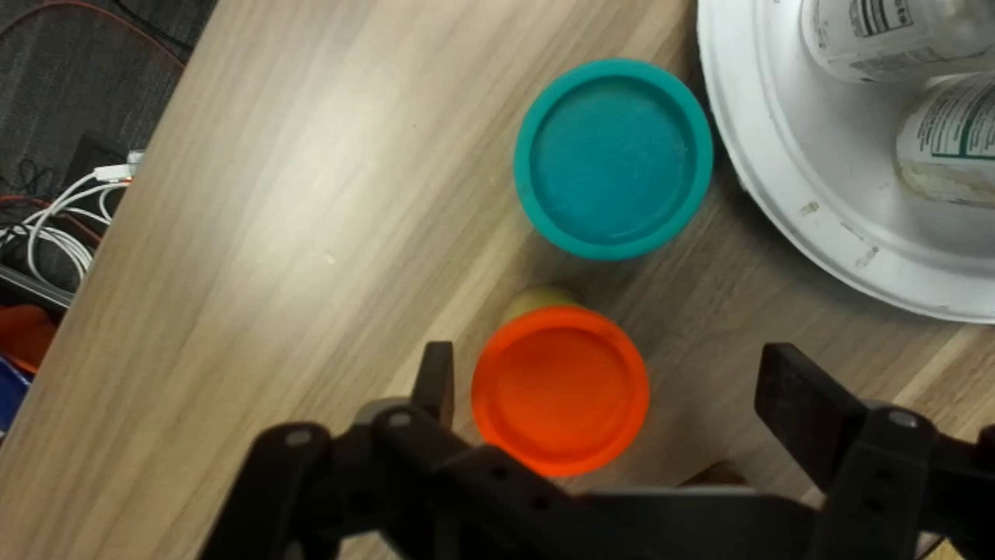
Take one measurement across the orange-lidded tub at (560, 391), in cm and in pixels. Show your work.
Physical size ≈ 5.1 cm
Edge pixels: (486, 343), (637, 434)
Size in pixels = √((637 − 486)² + (434 − 343)²) = 176 px
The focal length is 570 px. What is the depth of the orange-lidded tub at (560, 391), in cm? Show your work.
Distance from the camera = focal length × physical size ÷ size in pixels = 570 × 5.1 ÷ 176 = 16.5 cm
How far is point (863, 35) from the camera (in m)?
0.157
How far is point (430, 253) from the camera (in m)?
0.208
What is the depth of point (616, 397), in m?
0.163
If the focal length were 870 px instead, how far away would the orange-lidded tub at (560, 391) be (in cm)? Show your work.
Distance from the camera = focal length × physical size ÷ size in pixels = 870 × 5.1 ÷ 176 = 25.2 cm
